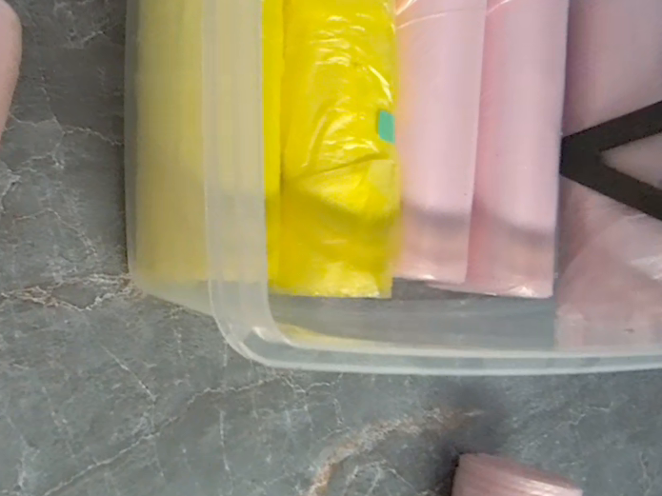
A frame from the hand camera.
distance from camera to point (62, 81): 21.4 cm
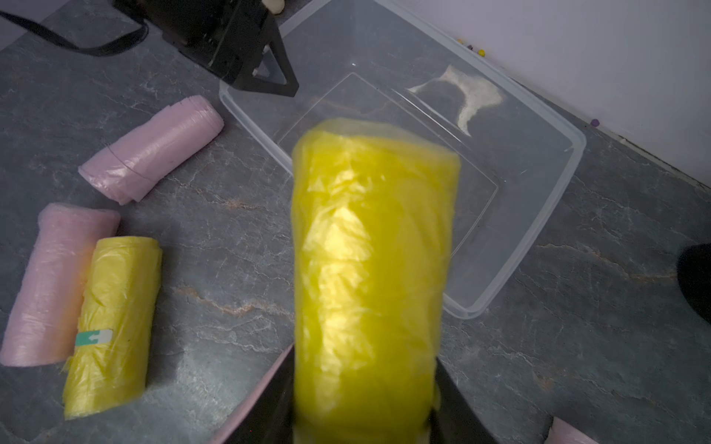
distance from camera to point (646, 339): 26.6 cm
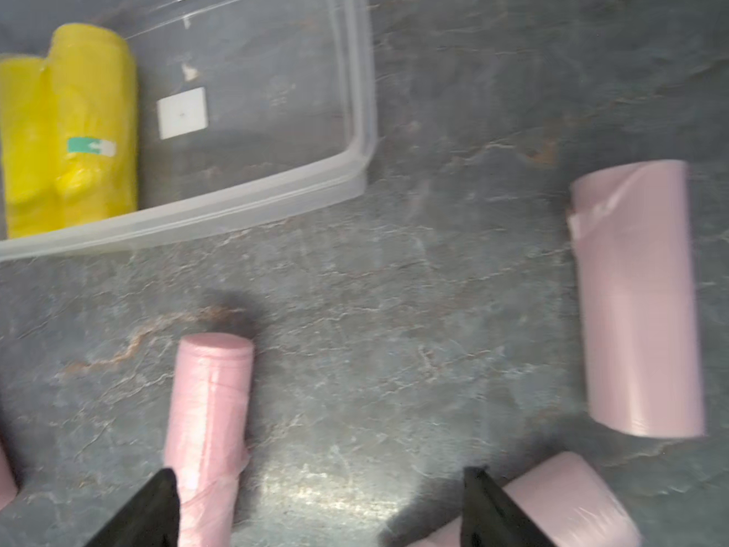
distance from camera to point (442, 502): 24.4 cm
